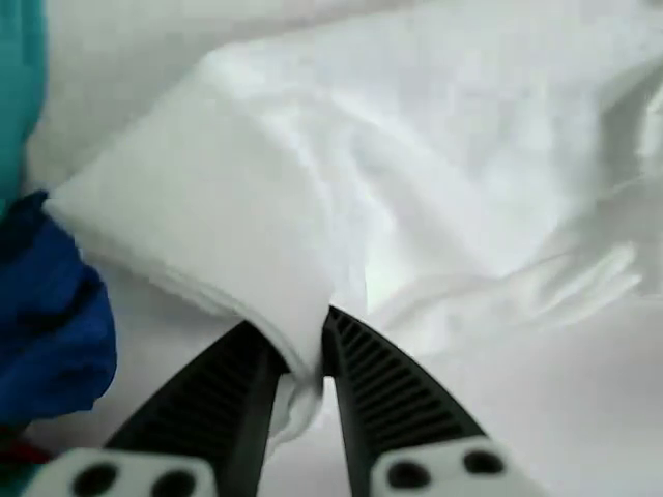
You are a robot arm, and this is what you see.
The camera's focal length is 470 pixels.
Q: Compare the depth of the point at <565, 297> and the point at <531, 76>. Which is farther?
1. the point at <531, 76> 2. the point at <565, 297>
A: 2
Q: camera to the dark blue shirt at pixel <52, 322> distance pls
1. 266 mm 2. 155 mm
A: 2
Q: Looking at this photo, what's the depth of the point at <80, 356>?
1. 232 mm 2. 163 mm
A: 2
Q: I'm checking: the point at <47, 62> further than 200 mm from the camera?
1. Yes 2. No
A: 2
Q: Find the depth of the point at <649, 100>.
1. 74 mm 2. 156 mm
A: 2
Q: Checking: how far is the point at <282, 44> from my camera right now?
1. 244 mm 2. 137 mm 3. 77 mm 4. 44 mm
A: 2
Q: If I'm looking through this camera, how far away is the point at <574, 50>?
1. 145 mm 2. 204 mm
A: 1
